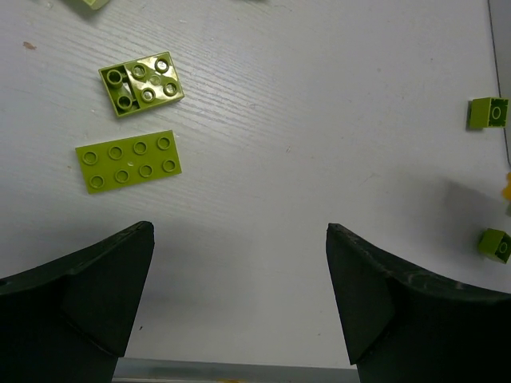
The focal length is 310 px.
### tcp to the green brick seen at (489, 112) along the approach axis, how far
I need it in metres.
0.197 m.

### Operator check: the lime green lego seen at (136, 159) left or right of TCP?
Left.

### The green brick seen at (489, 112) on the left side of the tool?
No.

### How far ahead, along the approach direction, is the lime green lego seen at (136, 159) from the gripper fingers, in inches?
2.8 in.

